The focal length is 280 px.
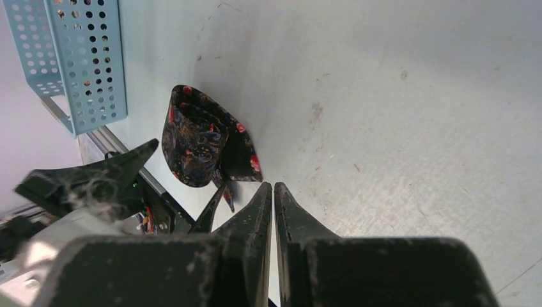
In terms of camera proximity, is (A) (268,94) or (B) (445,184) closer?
(B) (445,184)

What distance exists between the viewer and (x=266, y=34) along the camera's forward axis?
9.17 inches

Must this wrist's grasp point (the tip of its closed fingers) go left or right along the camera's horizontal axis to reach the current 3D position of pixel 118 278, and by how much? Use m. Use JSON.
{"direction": "left", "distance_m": 0.017}

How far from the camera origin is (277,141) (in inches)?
10.44

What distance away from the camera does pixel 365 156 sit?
8.33 inches

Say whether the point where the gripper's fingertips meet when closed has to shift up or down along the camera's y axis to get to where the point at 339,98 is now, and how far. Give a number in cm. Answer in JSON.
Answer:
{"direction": "up", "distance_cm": 6.0}

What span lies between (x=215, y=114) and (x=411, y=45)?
0.671 feet

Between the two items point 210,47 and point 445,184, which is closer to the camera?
point 445,184

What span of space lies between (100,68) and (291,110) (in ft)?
1.014

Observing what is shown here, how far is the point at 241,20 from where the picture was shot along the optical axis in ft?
0.806

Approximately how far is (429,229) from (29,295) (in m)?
0.237

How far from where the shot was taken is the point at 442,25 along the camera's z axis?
156mm

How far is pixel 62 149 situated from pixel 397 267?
2.808 ft

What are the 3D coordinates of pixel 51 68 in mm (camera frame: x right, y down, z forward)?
(-410, -158, 503)

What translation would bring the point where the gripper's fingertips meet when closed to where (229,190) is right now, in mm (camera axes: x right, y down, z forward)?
(-53, 27, 187)

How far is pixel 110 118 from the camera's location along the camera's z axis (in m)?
0.435

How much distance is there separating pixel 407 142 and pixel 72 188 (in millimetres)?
249

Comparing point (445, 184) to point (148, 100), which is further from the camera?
point (148, 100)

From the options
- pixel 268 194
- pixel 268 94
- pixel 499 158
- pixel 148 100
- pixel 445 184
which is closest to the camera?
pixel 268 194

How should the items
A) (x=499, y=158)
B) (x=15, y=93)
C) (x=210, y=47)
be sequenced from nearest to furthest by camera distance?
(x=499, y=158), (x=210, y=47), (x=15, y=93)

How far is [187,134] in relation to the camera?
265mm

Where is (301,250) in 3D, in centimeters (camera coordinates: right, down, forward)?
(0.4, 1.2, 3.4)

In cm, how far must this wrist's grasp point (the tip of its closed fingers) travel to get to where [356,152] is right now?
9.5

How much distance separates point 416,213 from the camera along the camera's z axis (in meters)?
0.201

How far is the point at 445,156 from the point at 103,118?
0.457m

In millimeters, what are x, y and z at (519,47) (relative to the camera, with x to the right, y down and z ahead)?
(125, -54, 139)

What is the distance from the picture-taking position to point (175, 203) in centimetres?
46.0
